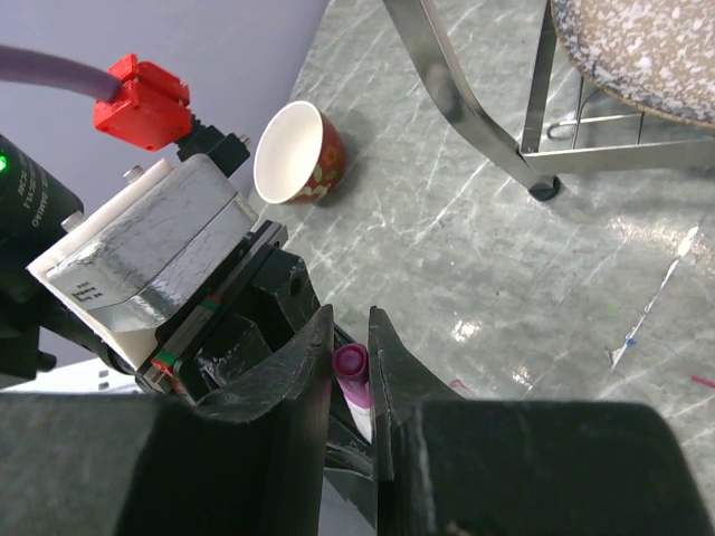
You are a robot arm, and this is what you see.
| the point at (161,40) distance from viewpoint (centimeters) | 51 |
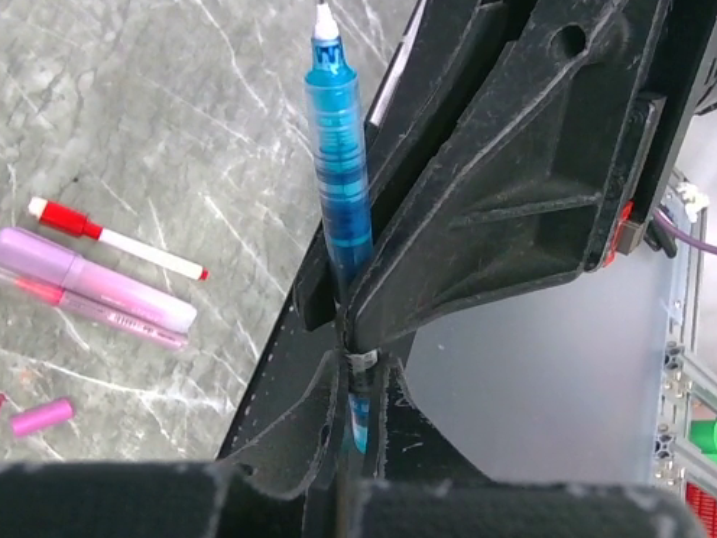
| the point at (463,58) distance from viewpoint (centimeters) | 13 |
